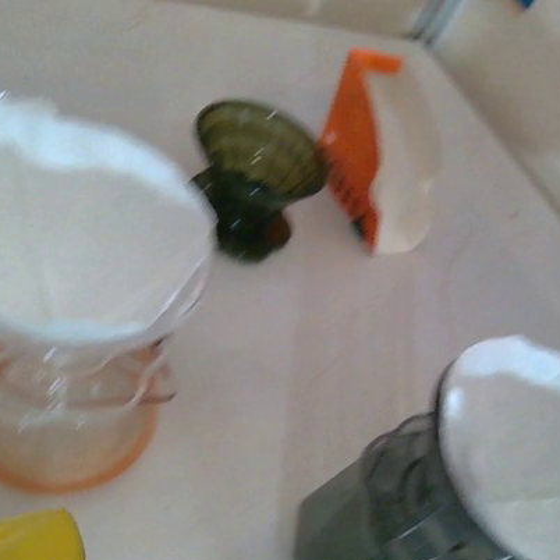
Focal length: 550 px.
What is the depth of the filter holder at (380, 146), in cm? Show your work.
Real size ≈ 18.6 cm
Opposite edges: (363, 47), (400, 253)
Size in pixels = √((400 - 363)² + (253 - 47)²) = 209 px
Distance = focal length × real size / size in pixels = 550 × 18.6 / 209 = 48.9 cm
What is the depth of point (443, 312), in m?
0.526
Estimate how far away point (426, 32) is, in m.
0.866
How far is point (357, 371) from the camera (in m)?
0.441
